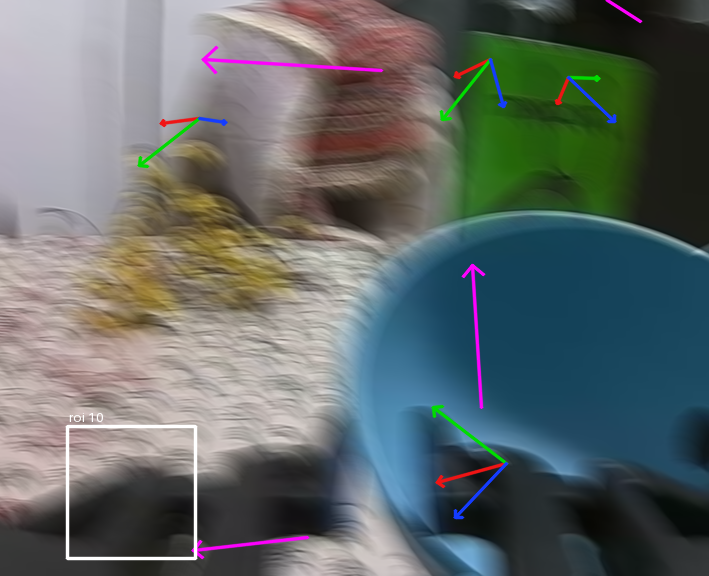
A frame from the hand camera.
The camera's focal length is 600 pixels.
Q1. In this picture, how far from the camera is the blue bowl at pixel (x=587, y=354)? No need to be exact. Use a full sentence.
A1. Relative to the camera, the blue bowl at pixel (x=587, y=354) sits at a depth of 221 mm.

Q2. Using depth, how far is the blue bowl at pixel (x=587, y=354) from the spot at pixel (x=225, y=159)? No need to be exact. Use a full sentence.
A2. Between the blue bowl at pixel (x=587, y=354) and the spot at pixel (x=225, y=159), the distance is 1023 mm.

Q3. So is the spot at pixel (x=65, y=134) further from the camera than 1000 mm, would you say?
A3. yes

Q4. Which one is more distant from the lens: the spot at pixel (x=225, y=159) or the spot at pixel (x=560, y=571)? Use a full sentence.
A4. Seen from the camera, of the spot at pixel (x=225, y=159) and the spot at pixel (x=560, y=571) the further one is the spot at pixel (x=225, y=159).

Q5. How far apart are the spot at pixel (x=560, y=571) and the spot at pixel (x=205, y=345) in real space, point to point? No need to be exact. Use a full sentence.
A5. The spot at pixel (x=205, y=345) lies at a distance from the spot at pixel (x=560, y=571) of about 488 mm.

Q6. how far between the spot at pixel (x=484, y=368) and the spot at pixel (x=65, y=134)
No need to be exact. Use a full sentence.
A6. The direct distance between the spot at pixel (x=484, y=368) and the spot at pixel (x=65, y=134) works out to 1826 mm.

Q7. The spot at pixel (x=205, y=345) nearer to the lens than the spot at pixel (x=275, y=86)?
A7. yes

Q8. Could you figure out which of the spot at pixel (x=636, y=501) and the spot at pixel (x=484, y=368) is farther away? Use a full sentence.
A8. Measured from the camera, the farther of the spot at pixel (x=636, y=501) and the spot at pixel (x=484, y=368) is the spot at pixel (x=484, y=368).

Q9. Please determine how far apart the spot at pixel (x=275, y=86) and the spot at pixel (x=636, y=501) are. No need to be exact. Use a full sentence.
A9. The spot at pixel (x=636, y=501) lies at a distance from the spot at pixel (x=275, y=86) of about 1082 mm.

